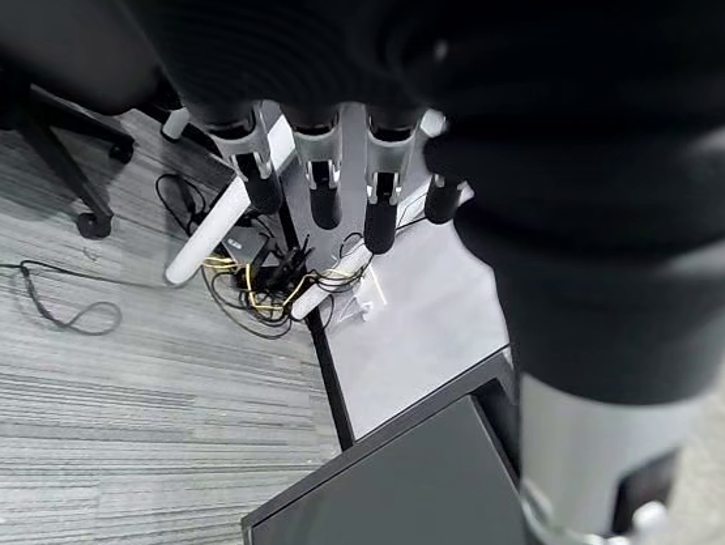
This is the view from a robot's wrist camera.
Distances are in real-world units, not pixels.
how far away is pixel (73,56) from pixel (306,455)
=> 0.841 m
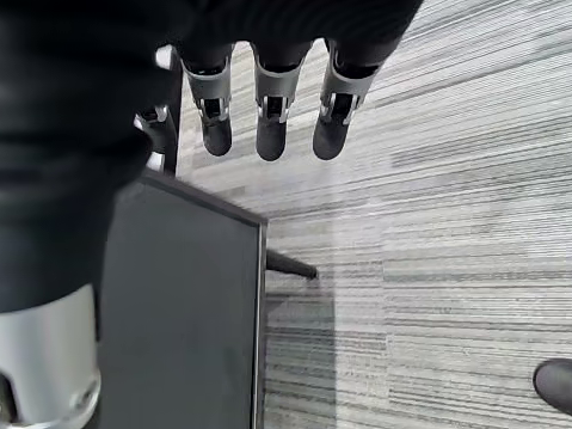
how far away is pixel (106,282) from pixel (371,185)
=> 0.534 m
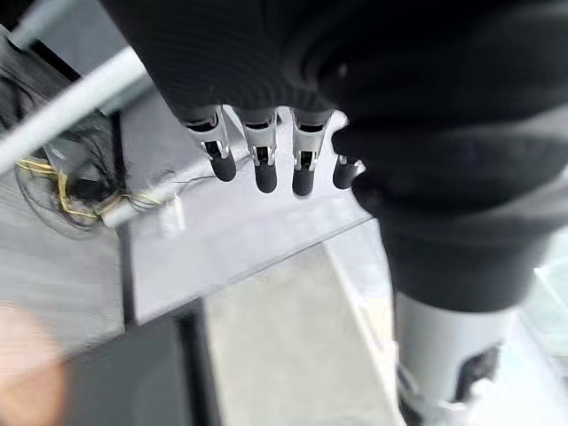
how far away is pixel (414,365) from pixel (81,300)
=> 0.982 m
